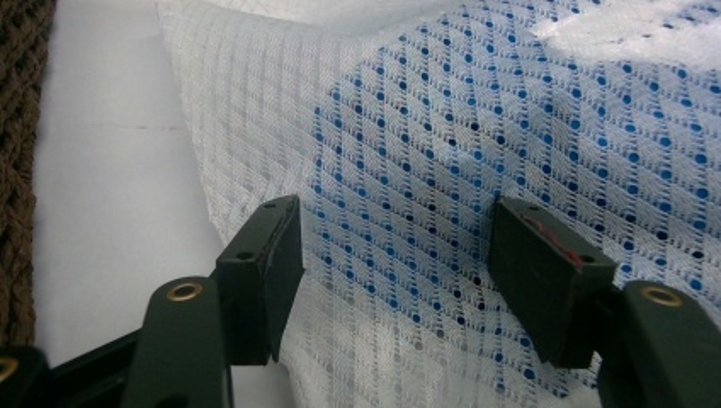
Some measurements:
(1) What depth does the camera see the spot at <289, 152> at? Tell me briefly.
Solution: Roughly 12.1 cm.
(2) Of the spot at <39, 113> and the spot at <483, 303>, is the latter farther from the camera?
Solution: No.
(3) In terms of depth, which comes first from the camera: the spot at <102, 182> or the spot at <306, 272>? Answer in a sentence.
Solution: The spot at <306, 272> is nearer.
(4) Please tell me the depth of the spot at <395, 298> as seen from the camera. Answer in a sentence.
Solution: I'd estimate 10.0 cm.
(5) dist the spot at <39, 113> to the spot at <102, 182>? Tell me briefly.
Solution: Looks like 5.4 cm.
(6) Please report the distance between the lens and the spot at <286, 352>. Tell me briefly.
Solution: Maybe 9.3 cm.
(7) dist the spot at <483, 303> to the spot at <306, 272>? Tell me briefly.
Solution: roughly 4.8 cm
